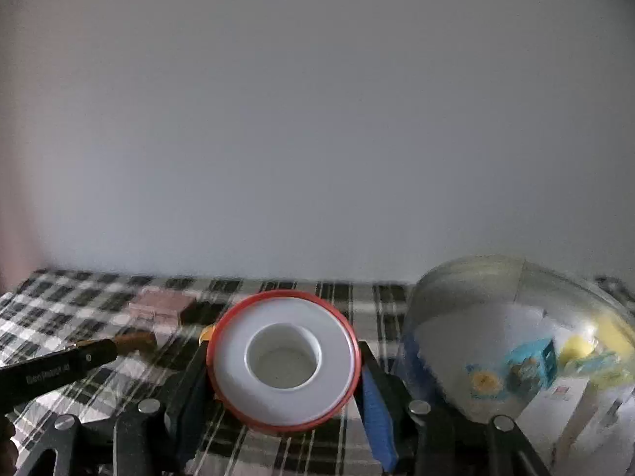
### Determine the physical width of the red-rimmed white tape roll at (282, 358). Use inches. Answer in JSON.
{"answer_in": 2.1}

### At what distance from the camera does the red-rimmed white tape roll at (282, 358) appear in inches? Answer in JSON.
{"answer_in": 4.3}

